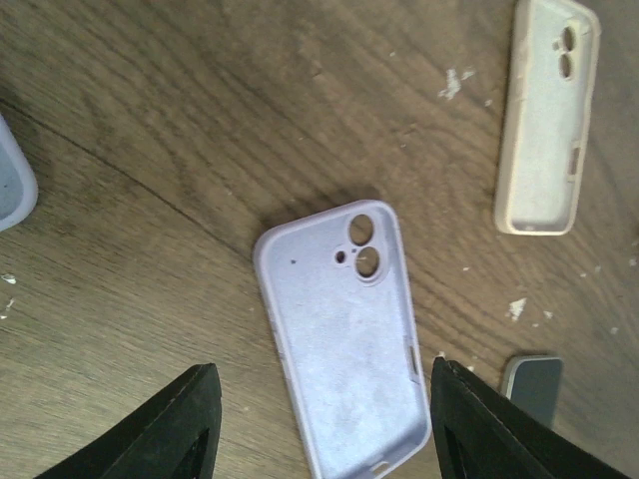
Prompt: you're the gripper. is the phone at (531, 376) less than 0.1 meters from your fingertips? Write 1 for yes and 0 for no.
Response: 0

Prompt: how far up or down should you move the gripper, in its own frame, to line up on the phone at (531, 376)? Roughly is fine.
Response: For the arm to point straight at the phone at (531, 376), its up/down shift in gripper coordinates is 0.14 meters down.

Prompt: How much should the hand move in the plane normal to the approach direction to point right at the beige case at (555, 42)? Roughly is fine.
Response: 0.15 meters right and 0.08 meters up in the gripper's own frame.

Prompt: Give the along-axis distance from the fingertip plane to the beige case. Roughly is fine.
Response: 0.22 meters more.

